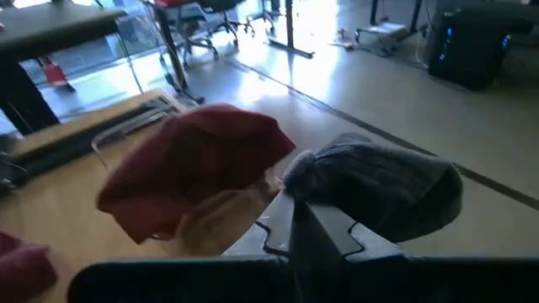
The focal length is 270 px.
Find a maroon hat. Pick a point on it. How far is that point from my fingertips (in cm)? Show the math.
Where the fingertips would meet: pixel (300, 199), depth ≈ 10.9 cm
Maroon hat: pixel (212, 151), depth ≈ 28.9 cm
Forward = object depth − fingertip depth = 28.9 − 10.9 = 18.0 cm
Right of the fingertips ≈ -7.6 cm
Down from the fingertips ≈ -2.0 cm
Total distance = √(forward² + right² + down²) = √(18.0² + (-7.6)² + (-2.0)²) = 19.6 cm
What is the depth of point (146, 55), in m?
3.319
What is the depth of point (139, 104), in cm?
68.1
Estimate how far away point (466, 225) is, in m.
1.236
